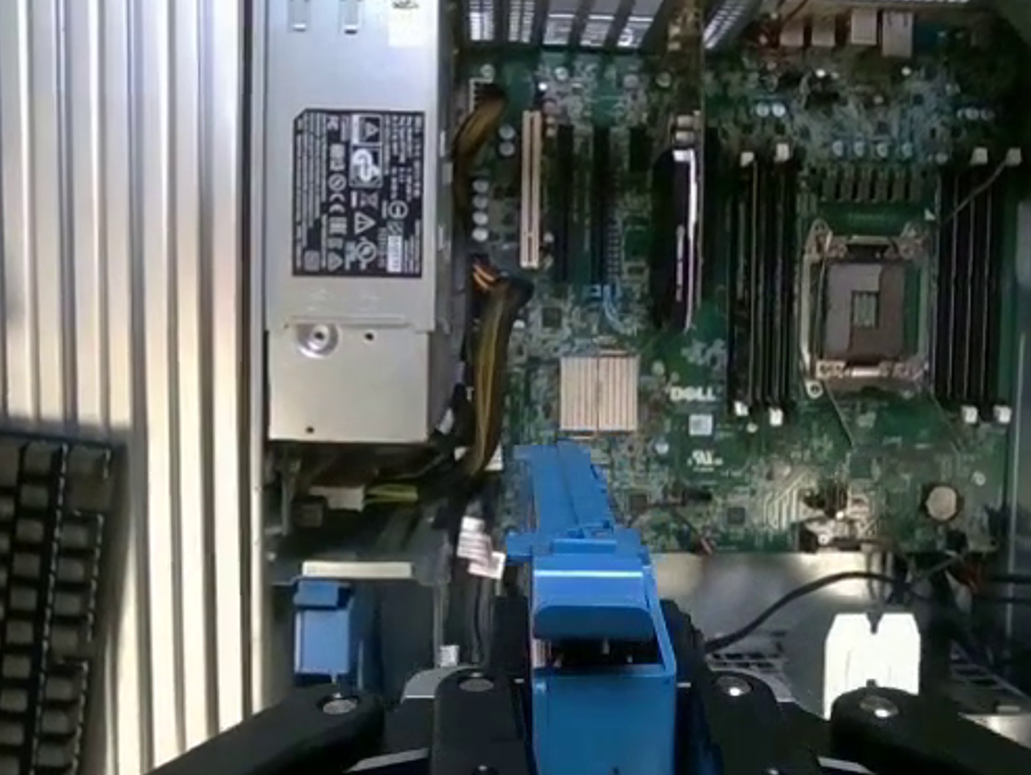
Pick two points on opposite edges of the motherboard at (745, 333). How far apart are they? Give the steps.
True size ≈ 28.7 cm
Opposite edges: (739, 55), (751, 550)
Size in the image = √((751 - 739)² + (550 - 55)²) = 495 px
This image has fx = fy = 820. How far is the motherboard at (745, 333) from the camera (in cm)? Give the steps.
Distance from the camera = focal length · true size / size in the image = 820 · 28.7 / 495 = 47.5 cm
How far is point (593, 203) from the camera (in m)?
0.468
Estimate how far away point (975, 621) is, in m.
0.493
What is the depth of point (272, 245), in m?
0.318
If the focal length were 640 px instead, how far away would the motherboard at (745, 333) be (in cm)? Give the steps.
Distance from the camera = focal length · true size / size in the image = 640 · 28.7 / 495 = 37.1 cm
